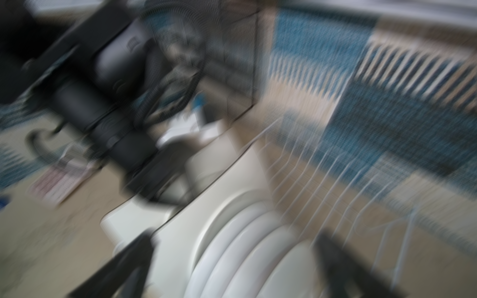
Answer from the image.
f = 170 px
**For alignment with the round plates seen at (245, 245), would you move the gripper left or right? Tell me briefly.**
The round plates seen at (245, 245)? right.

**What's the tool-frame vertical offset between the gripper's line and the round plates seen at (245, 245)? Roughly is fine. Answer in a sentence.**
It's 11 centimetres down.

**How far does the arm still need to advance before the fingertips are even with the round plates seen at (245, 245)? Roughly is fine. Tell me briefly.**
Looks like 8 centimetres.

